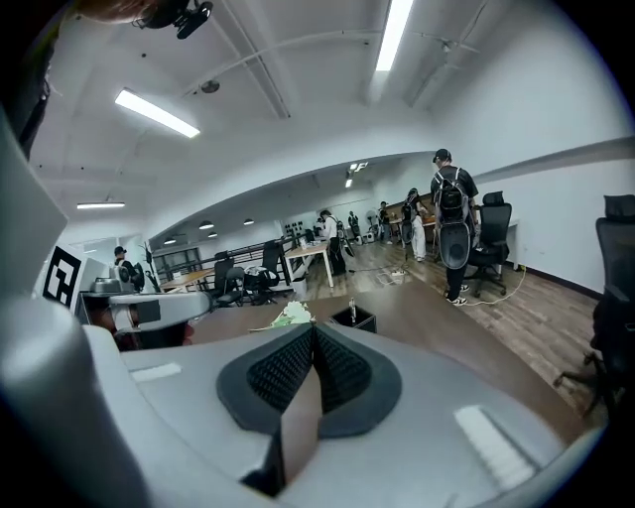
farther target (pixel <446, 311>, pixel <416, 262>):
Pixel <416, 262>
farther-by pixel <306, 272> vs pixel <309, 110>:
1.59 m
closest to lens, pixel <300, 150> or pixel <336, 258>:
Pixel <300, 150>
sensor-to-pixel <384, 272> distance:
2.80 m
